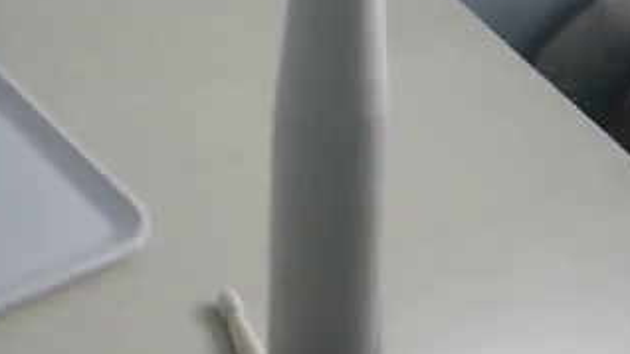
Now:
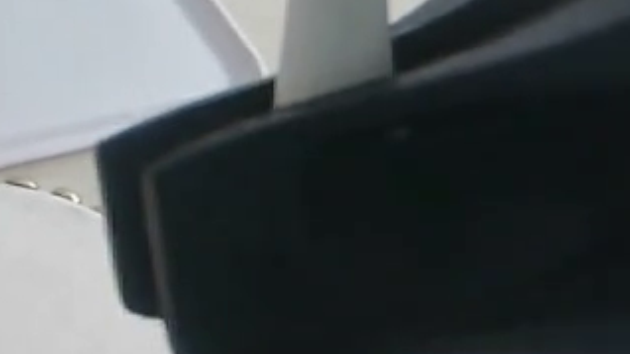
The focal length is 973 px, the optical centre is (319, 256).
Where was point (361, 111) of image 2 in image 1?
moved
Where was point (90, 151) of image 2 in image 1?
out of view
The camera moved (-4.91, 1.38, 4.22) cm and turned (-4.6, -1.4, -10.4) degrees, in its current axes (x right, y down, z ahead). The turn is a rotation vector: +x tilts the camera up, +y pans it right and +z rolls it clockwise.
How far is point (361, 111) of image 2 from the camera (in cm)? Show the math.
Same point in image 1: it moved, so can't triangulate
Depth ≈ 9.3 cm
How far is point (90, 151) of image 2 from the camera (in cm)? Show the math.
Same point in image 1: out of view, so can't triangulate
Depth ≈ 44.4 cm
